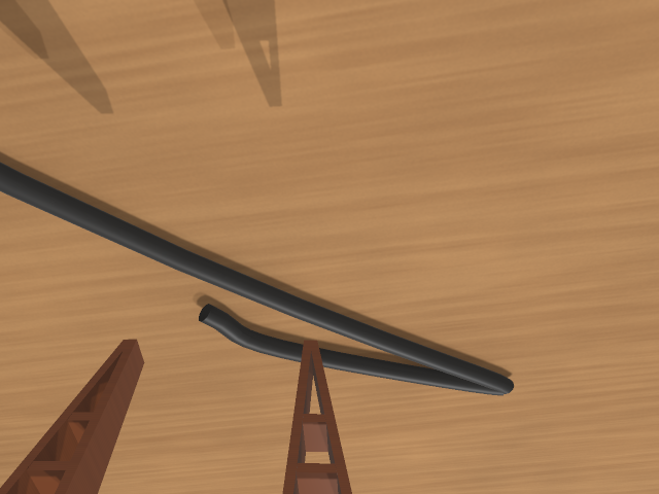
**The spot at pixel (x=578, y=29) or the spot at pixel (x=131, y=186), farther from camera?**
The spot at pixel (x=131, y=186).

**At what distance from the camera does the spot at pixel (x=362, y=421) appear?**
23.9 cm.

**Give the 3D distance separating the spot at pixel (x=473, y=430) and the spot at pixel (x=491, y=127).**
14.9 cm.

**camera to the spot at pixel (x=154, y=176) distance pls**
14.8 cm.

**camera to the spot at pixel (x=473, y=430) distance pls**
24.4 cm.

